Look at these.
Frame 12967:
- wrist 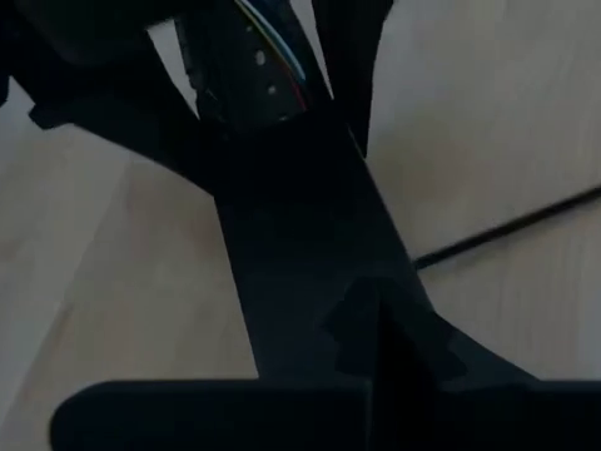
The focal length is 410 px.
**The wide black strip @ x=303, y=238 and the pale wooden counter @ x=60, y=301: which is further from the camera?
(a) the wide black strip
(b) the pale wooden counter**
(b) the pale wooden counter

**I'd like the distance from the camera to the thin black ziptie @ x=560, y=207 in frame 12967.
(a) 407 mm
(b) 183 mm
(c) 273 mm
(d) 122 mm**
(d) 122 mm

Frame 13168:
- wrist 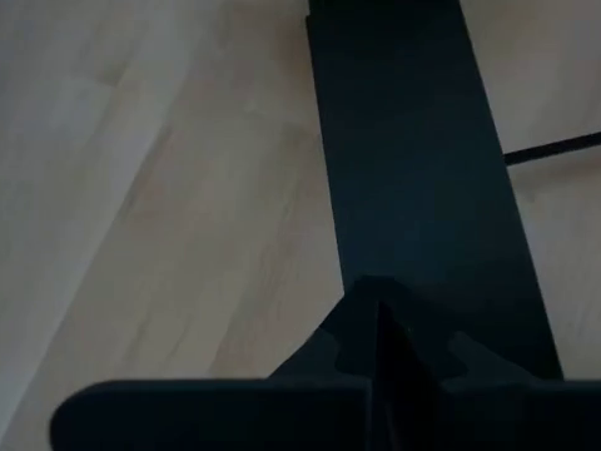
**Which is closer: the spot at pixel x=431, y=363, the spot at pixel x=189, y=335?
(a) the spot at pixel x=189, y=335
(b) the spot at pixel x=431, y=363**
(b) the spot at pixel x=431, y=363

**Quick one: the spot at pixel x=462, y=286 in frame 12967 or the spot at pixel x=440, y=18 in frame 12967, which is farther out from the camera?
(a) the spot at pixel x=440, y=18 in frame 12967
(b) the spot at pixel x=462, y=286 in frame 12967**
(a) the spot at pixel x=440, y=18 in frame 12967

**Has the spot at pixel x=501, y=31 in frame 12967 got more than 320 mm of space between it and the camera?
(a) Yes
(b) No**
(b) No

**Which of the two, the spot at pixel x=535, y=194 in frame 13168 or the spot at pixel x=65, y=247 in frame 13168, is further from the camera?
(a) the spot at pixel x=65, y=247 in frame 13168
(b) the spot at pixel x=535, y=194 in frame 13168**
(a) the spot at pixel x=65, y=247 in frame 13168

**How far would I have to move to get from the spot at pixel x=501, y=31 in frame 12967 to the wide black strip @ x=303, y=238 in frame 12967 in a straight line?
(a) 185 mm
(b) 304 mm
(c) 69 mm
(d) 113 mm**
(d) 113 mm

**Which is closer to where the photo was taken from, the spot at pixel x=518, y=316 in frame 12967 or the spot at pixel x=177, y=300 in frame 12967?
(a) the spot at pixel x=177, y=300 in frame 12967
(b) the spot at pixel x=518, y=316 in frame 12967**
(b) the spot at pixel x=518, y=316 in frame 12967

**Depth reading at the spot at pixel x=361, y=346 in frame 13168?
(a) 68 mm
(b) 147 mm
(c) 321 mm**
(a) 68 mm

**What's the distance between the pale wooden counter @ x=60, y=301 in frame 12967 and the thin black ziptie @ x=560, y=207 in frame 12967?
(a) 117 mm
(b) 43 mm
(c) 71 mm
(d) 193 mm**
(d) 193 mm

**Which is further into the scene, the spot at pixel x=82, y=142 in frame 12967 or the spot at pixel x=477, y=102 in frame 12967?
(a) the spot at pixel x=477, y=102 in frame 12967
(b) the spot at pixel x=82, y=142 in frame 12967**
(b) the spot at pixel x=82, y=142 in frame 12967

